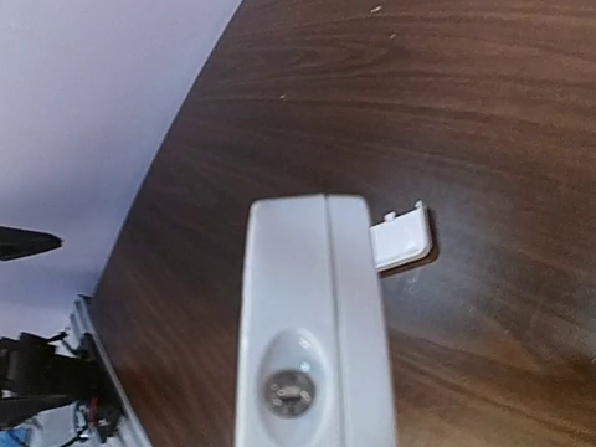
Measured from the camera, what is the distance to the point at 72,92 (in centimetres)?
59.1

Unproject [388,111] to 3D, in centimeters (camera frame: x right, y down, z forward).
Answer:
(7.4, -9.2, 33.4)

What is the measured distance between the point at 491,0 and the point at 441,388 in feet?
0.988

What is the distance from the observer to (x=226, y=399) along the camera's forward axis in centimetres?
34.8

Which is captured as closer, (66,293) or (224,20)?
(66,293)

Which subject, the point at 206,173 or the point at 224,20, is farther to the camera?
the point at 224,20

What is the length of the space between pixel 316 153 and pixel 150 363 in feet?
0.994

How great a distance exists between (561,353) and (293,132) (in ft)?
1.028

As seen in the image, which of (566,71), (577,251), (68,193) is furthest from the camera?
(68,193)

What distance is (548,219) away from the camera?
0.710 feet

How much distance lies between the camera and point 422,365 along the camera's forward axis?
0.241 metres

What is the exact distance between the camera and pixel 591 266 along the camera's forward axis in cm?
18.9

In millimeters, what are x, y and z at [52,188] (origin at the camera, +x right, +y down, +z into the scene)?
(-402, -53, 610)

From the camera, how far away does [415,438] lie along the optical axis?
22.6cm

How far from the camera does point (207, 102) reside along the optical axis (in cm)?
58.7

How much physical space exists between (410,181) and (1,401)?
0.976ft

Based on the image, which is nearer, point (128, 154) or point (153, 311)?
point (153, 311)

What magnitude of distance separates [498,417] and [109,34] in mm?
719

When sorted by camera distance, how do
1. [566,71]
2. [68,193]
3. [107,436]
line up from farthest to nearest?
[68,193] → [107,436] → [566,71]

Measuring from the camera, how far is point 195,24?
688mm

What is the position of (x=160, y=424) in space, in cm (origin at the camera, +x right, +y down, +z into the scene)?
(-14.6, 21.6, 40.2)

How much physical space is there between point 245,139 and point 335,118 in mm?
136

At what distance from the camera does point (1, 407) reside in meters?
0.173
